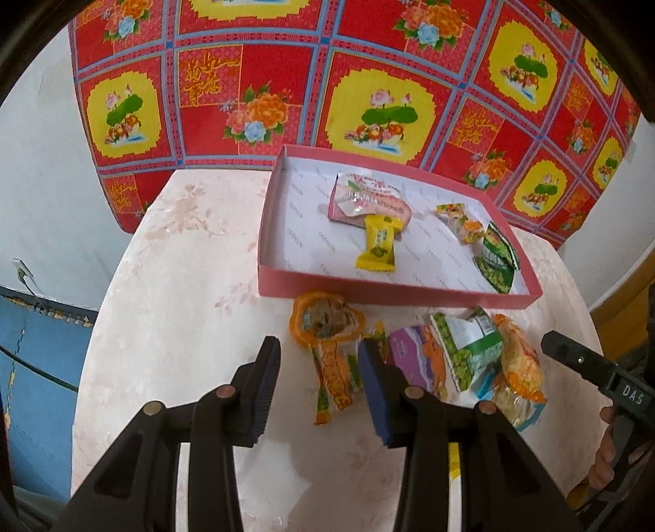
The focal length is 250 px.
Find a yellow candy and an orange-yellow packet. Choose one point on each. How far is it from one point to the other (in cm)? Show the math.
Yellow candy: at (378, 244), depth ≈ 19.0 cm
Orange-yellow packet: at (518, 364), depth ≈ 12.0 cm
Difference across the image ≈ 12.1 cm
Depth difference = 19.0 - 12.0 = 7.0 cm
Straight-line distance = sqrt(difference across the image^2 + depth difference^2) = sqrt(12.1^2 + 7.0^2) = 14.0 cm
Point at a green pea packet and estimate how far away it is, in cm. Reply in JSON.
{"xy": [466, 348], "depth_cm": 14.0}
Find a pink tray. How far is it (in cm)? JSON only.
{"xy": [368, 287], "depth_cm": 15.8}
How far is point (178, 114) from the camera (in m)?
0.192
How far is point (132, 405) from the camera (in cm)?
10.6
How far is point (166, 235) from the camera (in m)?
0.183
